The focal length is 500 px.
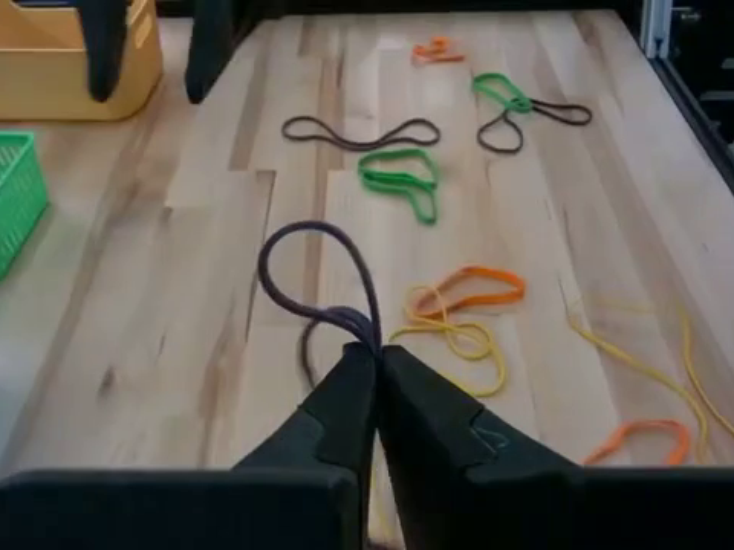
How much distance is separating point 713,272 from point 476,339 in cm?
17.7

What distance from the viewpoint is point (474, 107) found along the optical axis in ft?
1.55

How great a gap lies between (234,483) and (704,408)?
1.099ft

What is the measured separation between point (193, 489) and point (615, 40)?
639mm

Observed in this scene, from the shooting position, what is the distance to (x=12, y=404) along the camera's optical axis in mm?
284

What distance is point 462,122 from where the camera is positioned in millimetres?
457

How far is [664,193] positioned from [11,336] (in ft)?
1.61

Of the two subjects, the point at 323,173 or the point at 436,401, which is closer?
the point at 436,401

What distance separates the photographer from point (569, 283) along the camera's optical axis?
347mm

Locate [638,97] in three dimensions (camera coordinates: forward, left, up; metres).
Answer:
(0.482, -0.253, 0.167)

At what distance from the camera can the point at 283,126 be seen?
0.45m

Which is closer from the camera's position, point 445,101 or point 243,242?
point 243,242

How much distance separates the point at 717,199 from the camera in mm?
399

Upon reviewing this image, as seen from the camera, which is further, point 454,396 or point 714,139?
point 714,139

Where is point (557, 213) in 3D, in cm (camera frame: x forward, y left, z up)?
(38.9, -14.4, 4.7)

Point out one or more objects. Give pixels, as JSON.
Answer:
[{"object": "black rubber band", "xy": [324, 275]}]

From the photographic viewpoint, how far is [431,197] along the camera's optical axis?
0.40m

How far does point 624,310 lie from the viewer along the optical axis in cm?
33.5
